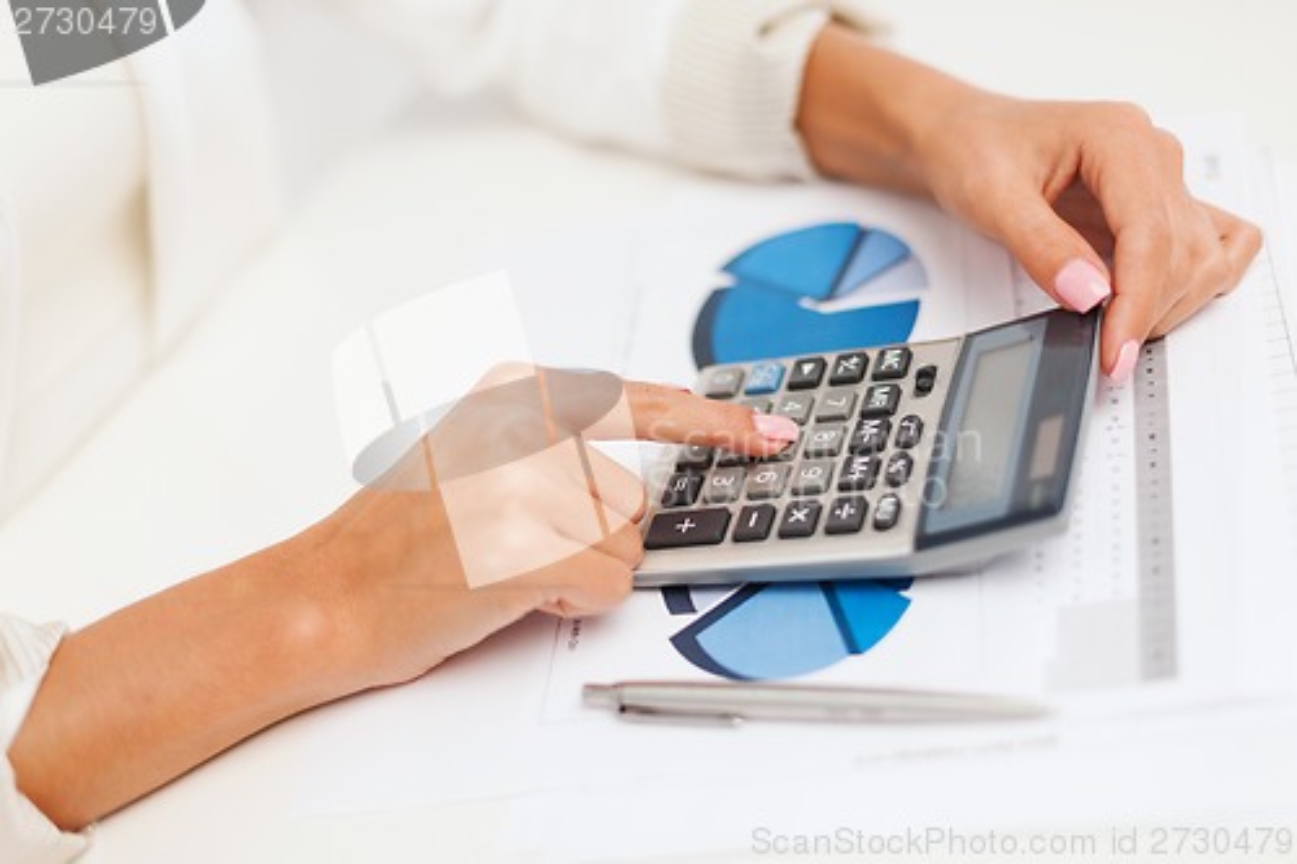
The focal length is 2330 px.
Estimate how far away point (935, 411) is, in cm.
74.2
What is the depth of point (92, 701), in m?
0.719
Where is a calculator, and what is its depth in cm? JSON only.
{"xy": [885, 460], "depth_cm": 72.8}
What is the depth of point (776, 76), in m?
0.950
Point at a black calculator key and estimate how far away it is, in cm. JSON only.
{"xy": [686, 528], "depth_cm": 73.5}
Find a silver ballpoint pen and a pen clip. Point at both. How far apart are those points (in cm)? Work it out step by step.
Silver ballpoint pen: pixel (800, 701), depth ≈ 67.6 cm
Pen clip: pixel (678, 717), depth ≈ 68.9 cm
Gap in the image plane ≈ 3.6 cm
Depth gap = 68.9 - 67.6 = 1.3 cm
Straight-line distance = √(gap in the image plane² + depth gap²) = √(3.6² + 1.3²) = 3.8 cm
